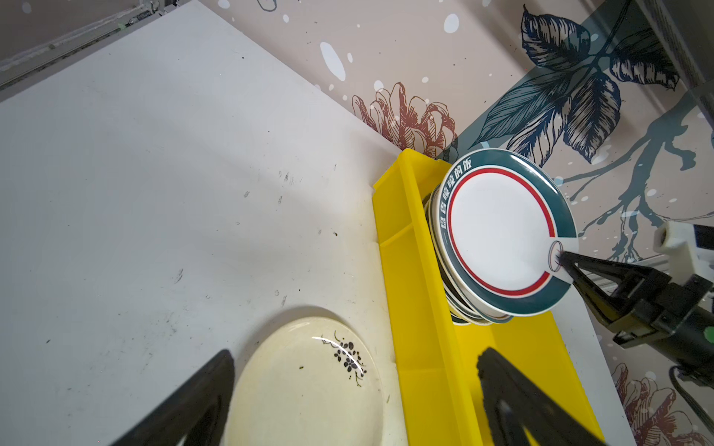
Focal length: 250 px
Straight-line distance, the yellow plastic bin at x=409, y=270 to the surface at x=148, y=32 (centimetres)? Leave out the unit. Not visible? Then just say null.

43.6

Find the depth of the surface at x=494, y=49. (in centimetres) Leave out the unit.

40.3

